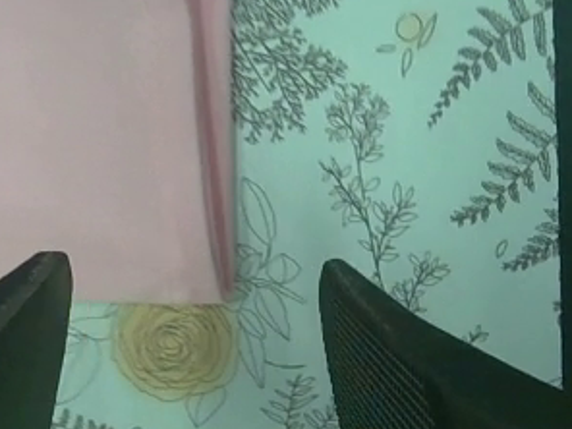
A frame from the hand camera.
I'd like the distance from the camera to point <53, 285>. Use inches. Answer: 5.2
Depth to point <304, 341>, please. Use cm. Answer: 23.2
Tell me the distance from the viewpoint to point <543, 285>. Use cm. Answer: 22.6
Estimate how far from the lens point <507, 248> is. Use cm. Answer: 22.5
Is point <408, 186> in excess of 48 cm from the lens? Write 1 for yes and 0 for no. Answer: 0
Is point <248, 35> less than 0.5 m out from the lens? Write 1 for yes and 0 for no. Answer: 1
